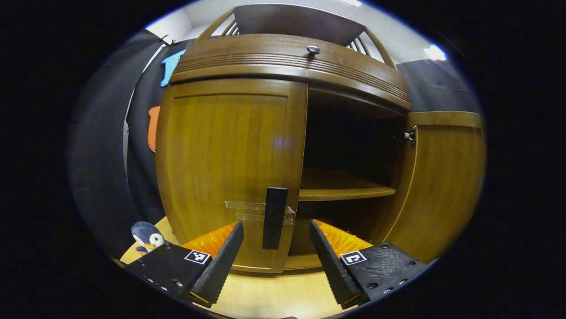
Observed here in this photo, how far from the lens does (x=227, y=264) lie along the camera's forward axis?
7.4 centimetres

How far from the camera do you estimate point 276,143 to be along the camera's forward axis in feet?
0.68

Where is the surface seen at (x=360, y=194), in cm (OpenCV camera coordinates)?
(14.7, 6.8, 23.0)

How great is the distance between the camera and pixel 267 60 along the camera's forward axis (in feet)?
0.58

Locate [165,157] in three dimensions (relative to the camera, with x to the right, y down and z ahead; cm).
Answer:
(-19.8, -1.0, 18.2)

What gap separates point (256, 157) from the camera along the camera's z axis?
0.686ft

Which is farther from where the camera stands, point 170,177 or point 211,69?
point 170,177

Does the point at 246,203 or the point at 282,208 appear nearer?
the point at 282,208

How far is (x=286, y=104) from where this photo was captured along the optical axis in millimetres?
198

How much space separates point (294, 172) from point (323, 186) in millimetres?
96

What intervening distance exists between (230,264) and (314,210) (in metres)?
0.56

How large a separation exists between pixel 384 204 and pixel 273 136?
1.105 feet

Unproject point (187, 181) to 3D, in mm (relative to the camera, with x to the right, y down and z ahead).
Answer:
(-158, 37, 199)

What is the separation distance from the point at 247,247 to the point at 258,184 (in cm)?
16.6

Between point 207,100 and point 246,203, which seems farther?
point 246,203

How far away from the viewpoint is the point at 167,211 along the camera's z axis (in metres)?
0.20

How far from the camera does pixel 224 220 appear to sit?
8.80 inches

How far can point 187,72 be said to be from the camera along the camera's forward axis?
15.7cm

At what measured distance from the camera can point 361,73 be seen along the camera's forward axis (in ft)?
0.63

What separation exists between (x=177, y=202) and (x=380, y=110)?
46.0 centimetres

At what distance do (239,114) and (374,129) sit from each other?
36.9cm
